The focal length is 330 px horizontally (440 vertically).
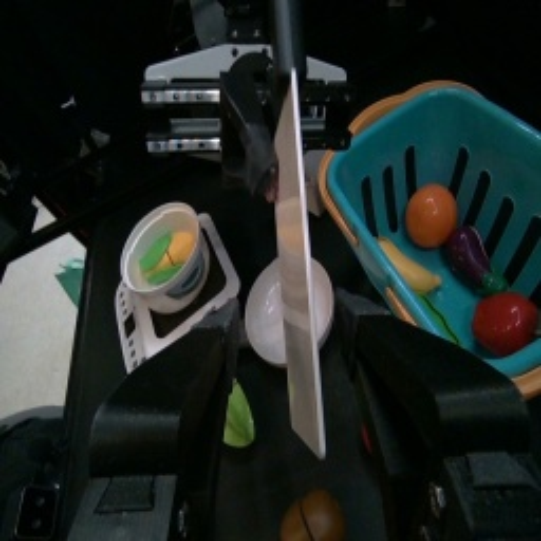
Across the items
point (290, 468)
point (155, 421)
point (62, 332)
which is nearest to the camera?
point (155, 421)

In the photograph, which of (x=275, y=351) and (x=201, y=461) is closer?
(x=201, y=461)

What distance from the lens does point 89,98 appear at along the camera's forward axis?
0.70 m

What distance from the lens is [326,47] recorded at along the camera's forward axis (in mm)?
719

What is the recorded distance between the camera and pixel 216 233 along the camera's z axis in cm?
51.7

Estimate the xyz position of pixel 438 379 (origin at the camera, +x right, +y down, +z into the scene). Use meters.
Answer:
(0.040, 0.019, 0.079)

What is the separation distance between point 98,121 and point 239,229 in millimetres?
418

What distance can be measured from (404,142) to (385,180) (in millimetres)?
38

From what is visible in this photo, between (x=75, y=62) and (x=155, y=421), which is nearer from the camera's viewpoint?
(x=155, y=421)

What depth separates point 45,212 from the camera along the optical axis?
2.754 feet

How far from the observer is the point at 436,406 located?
7.2cm

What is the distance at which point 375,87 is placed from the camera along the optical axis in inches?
24.53

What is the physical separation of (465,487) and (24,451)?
0.55 m

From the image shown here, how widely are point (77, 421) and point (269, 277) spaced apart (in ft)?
1.02

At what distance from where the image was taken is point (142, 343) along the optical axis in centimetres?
46.0

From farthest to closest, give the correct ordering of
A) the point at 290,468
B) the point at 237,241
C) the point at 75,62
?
the point at 75,62, the point at 237,241, the point at 290,468

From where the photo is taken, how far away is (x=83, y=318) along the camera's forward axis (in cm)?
56.7

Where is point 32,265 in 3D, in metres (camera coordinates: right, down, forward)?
(-1.419, -0.028, 1.964)

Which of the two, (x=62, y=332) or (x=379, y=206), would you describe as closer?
(x=379, y=206)

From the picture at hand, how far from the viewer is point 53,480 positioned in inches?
16.75

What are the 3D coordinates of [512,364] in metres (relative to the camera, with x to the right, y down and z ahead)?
(0.170, 0.049, 0.231)

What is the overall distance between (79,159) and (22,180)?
0.12 m

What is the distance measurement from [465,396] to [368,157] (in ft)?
1.11
